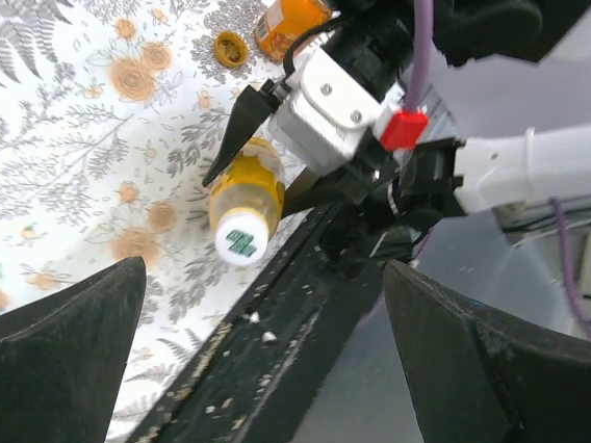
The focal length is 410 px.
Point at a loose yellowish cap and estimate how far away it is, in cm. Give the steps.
Pixel: (226, 47)
Opposite edges: (230, 31), (230, 68)
Span in pixels = 68 - 31 = 37 px
Physical span ≈ 4.5 cm
Distance from the camera = focal length × physical span / span in pixels = 410 × 4.5 / 37 = 49.9 cm
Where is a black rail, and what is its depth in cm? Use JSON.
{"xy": [286, 311], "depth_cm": 45.4}
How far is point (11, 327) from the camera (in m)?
0.084
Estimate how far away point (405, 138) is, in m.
0.196
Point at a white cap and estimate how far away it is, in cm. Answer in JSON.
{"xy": [241, 239], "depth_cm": 22.7}
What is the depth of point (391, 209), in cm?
49.3
